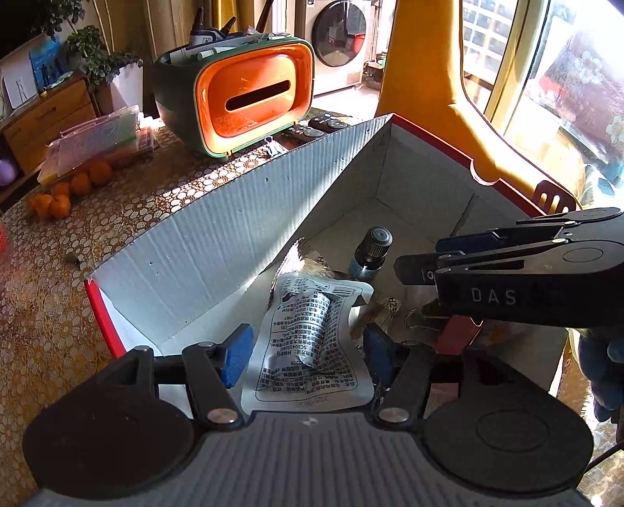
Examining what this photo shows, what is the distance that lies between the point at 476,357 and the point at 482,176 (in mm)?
564

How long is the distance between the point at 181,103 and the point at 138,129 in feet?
0.473

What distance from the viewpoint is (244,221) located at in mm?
204

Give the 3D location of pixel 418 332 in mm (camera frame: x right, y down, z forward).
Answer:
(91, 60, 224)

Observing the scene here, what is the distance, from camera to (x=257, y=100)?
32.7cm

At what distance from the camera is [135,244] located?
146mm

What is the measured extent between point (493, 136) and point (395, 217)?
42.7 cm

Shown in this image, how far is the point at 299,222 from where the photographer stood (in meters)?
0.255

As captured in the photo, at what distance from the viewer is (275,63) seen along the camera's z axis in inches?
12.03

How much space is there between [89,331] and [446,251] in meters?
0.311

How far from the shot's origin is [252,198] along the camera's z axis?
19.6cm

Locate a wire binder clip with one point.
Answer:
(423,322)

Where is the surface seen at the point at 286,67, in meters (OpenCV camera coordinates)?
(-0.028, -0.252, 0.322)

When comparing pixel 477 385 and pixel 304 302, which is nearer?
pixel 477 385

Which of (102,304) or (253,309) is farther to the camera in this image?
(253,309)

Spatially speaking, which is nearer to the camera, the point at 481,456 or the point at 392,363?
the point at 481,456

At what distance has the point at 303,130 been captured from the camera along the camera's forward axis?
39.9 centimetres

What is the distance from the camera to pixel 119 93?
109.1cm
